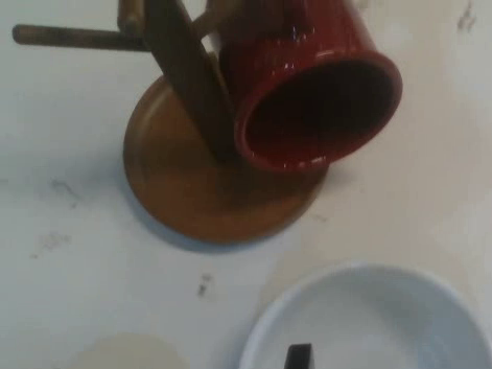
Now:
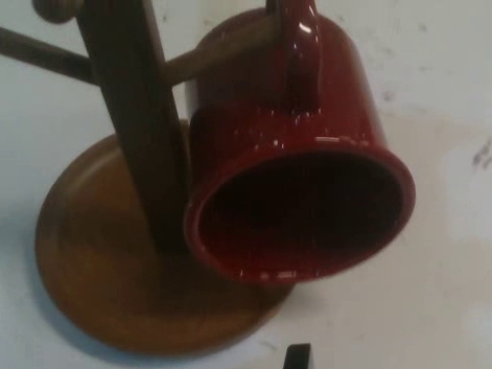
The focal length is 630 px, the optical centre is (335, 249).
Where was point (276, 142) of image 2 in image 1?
[286, 65]
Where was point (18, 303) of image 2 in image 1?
[127, 224]
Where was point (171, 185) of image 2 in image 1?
[217, 110]
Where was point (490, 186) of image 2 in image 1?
[477, 45]
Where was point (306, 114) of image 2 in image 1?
[304, 36]
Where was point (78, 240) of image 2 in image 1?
[157, 168]
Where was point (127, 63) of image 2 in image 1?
[167, 30]
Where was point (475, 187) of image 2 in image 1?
[464, 49]
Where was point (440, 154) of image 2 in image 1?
[429, 25]
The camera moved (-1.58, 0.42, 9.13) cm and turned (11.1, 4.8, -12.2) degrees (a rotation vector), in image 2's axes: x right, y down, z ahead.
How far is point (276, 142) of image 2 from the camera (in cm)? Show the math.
In image 1: (286, 65)
Lens distortion: small
Without the rotation = (286, 65) rotated by (-11.1, -4.8, 12.2) degrees = (262, 179)
Parallax in y = 179 - 142 = 37 px
Pixels from centre = 179 - 249 = -70 px
Depth = (focal length * move down - pixels from centre * move ahead) / parallax = (630 * 0.42 - (-70) * 9.13) / 37 = (264.6 - (-639.1)) / 37 = 903.7 / 37 = 24.4 cm
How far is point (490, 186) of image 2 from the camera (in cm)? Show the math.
In image 1: (477, 45)
Lens distortion: small
Without the rotation = (477, 45) rotated by (-11.1, -4.8, 12.2) degrees = (443, 202)
Parallax in x = 443 - 490 = -47 px
Pixels from centre = 443 - 335 = 108 px
Depth = (focal length * move right - pixels from centre * move ahead) / parallax = (630 * (-1.58) - 108 * 9.13) / (-47) = (-995.4 - 986.04) / (-47) = -1981.44 / (-47) = 42.2 cm
